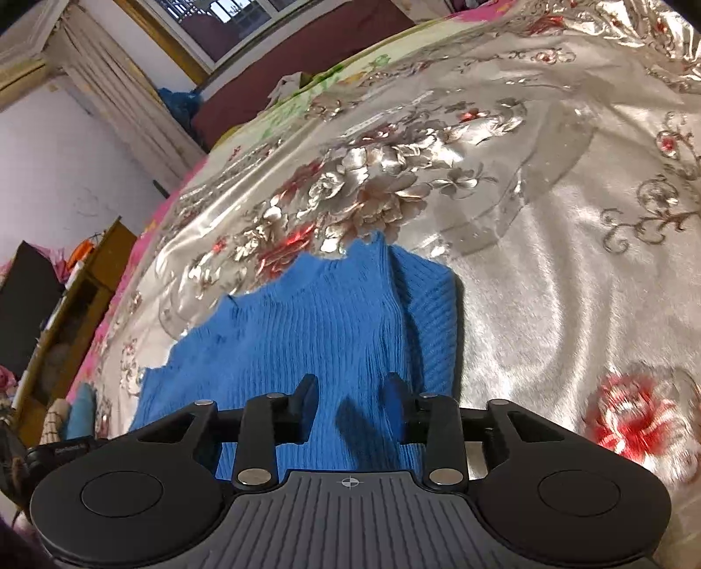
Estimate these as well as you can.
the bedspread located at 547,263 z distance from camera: 7.0 inches
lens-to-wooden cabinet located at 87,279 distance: 45.3 inches
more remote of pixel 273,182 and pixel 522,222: Pixel 273,182
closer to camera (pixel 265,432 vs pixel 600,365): Pixel 265,432
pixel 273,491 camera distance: 2.1 inches
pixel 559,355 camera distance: 5.9 inches
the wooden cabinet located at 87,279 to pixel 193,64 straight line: 68.9 inches
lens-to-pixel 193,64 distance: 67.8 inches
